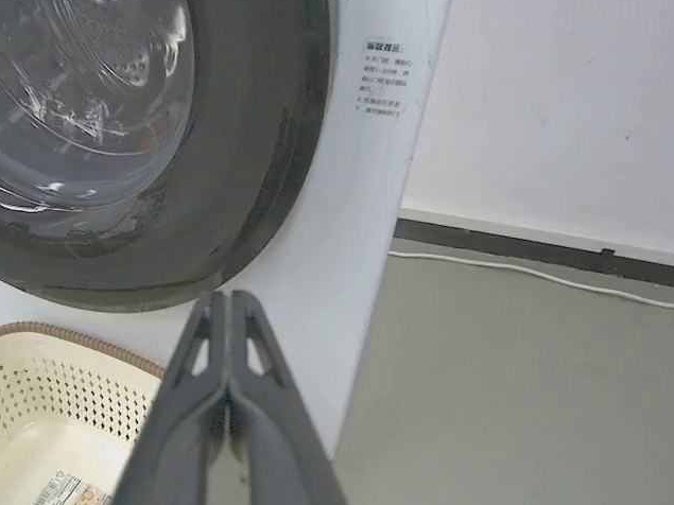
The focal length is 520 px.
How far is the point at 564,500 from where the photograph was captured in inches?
26.48

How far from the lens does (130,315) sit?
536mm

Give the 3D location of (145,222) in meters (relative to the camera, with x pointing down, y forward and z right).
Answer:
(-0.026, 0.411, -0.156)

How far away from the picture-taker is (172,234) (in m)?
0.407

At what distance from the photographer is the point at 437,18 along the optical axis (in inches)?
13.31

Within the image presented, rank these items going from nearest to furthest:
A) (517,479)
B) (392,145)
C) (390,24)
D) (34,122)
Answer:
(390,24)
(392,145)
(34,122)
(517,479)

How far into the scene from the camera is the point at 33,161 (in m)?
0.474

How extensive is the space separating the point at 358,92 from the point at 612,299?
79.1cm

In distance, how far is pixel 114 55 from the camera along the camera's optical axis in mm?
412

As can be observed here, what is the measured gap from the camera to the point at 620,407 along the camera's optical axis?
0.804 metres

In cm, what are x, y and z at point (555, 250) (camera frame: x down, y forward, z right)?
(-0.1, 103.2, 37.8)

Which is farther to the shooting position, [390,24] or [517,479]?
[517,479]

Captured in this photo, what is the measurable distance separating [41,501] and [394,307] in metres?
0.604

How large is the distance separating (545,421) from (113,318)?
58.6 centimetres

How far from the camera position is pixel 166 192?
1.306ft

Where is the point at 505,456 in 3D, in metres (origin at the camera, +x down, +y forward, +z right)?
(0.260, 0.709, 0.210)

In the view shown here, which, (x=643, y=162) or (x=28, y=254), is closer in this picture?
(x=28, y=254)

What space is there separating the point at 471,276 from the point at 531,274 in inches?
4.13

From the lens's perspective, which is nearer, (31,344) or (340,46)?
(340,46)

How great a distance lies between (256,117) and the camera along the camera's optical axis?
343 mm

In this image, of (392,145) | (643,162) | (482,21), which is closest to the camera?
(392,145)

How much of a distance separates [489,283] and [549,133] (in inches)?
10.30

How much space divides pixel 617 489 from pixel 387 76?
1.993 ft
